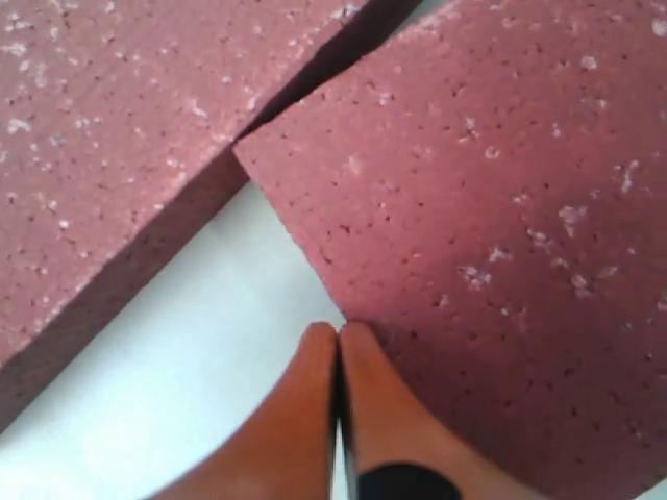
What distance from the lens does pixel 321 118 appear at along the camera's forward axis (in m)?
0.117

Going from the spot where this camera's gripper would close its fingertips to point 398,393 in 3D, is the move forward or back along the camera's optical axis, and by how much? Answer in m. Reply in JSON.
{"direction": "back", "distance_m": 0.035}

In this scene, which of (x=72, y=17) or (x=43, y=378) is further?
(x=43, y=378)

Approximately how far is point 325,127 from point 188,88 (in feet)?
0.108

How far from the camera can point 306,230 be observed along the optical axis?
116mm

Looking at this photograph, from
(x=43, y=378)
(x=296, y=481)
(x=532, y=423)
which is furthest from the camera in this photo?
(x=43, y=378)

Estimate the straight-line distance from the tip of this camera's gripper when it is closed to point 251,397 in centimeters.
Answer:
5.7

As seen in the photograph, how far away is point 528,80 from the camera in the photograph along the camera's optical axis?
0.116 meters

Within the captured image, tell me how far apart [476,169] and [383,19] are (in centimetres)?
5.9

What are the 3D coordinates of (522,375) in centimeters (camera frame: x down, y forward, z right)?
(3.2, 11.1, 4.1)

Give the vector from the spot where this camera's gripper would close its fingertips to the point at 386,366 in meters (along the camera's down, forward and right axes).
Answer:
(-0.006, -0.026, 0.008)

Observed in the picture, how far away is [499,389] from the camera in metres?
0.111

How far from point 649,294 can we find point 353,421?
0.074 metres

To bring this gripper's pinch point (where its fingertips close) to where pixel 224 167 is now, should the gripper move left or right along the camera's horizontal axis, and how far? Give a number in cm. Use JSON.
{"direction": "left", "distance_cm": 2.8}

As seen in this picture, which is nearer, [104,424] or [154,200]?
[154,200]

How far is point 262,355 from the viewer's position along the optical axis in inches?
6.51

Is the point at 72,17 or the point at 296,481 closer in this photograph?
the point at 296,481

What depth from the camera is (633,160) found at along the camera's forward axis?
0.113 m

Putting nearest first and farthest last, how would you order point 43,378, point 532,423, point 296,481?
point 296,481 < point 532,423 < point 43,378

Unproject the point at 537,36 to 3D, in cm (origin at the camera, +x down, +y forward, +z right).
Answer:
(-4.3, 11.7, 4.6)

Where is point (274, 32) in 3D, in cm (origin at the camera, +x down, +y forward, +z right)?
(-4.5, 12.0, -1.3)

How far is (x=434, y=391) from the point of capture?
0.366 ft

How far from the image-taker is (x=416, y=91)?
4.60 inches

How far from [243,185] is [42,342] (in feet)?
0.231

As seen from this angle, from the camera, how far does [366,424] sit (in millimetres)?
75
